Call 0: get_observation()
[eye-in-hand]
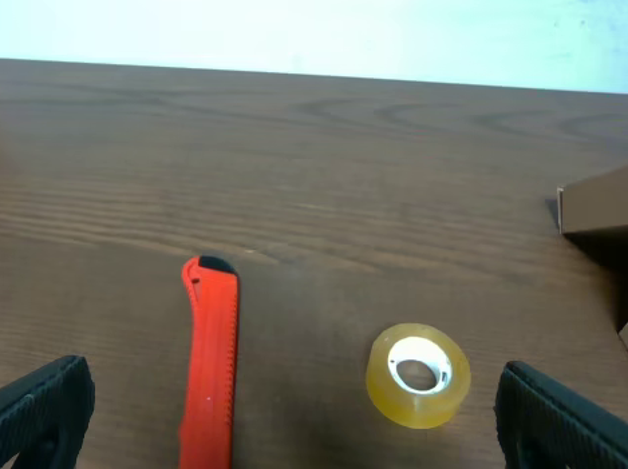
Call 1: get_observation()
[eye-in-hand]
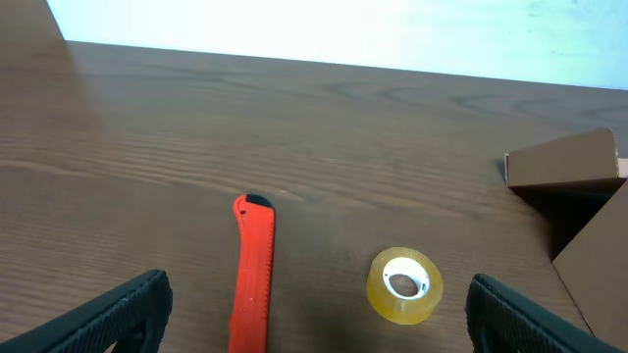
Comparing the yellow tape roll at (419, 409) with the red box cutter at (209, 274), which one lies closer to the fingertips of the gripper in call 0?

The yellow tape roll.

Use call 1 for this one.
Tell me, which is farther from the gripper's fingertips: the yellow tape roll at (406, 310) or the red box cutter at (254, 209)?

The red box cutter.

